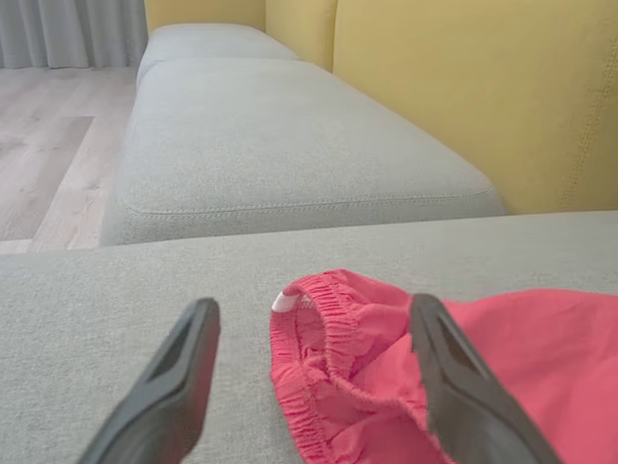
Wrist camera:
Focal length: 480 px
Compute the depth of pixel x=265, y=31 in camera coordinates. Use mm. The depth is 2651 mm.
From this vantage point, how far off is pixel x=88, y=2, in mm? Approximately 3269 mm.
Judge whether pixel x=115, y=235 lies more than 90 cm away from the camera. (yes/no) no
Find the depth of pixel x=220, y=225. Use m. Close to 0.589 m.
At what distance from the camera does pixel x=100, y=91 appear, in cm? Maybe 274.5 cm.
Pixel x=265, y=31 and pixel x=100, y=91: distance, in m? It comes to 0.979 m.
